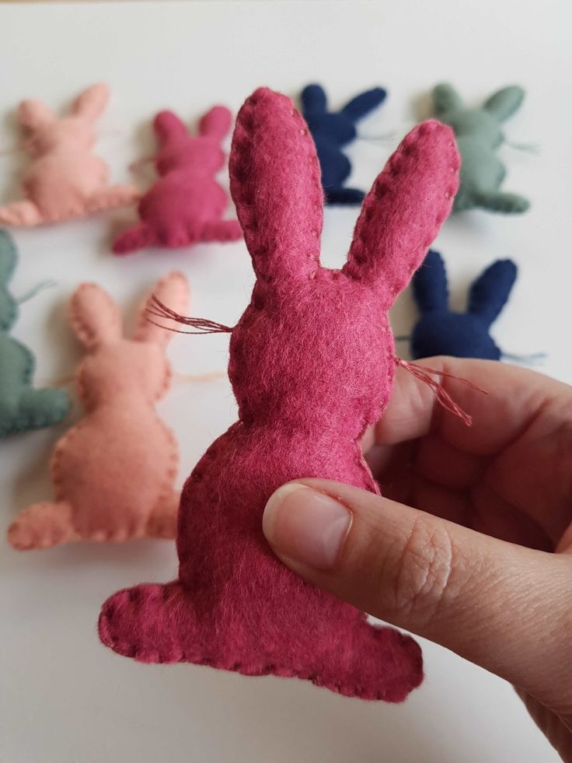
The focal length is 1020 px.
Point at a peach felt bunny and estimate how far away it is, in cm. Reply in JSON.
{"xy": [113, 434], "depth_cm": 36.7}
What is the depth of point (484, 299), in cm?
40.2
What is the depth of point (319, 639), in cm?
26.4
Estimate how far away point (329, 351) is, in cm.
25.9
